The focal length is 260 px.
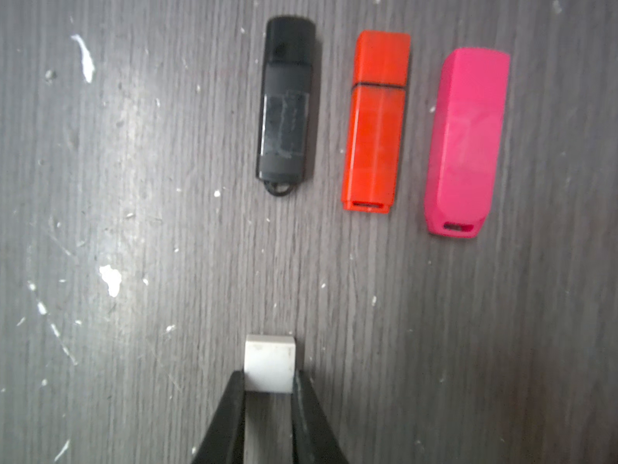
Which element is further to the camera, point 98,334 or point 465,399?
point 465,399

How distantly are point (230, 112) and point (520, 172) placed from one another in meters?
0.11

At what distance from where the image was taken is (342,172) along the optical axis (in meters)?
0.10

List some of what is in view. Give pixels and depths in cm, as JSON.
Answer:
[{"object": "white cap", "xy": [269, 363], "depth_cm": 8.8}]

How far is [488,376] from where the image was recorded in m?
0.11

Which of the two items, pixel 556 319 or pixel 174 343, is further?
pixel 556 319

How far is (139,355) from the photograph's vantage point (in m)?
0.09

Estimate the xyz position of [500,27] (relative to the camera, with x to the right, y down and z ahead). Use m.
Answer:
(0.066, -0.067, 0.104)

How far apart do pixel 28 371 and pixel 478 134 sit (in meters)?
0.18

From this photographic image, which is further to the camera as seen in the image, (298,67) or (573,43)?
(573,43)

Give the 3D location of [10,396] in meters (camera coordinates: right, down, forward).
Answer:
(-0.112, 0.058, 0.082)

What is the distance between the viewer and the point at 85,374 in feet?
0.28

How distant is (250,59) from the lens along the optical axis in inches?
3.61

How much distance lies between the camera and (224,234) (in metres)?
0.09

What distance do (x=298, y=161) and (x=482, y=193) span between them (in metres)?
0.06

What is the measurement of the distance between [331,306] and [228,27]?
0.10 metres

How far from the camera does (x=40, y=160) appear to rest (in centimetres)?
8.2

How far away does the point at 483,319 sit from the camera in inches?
4.19
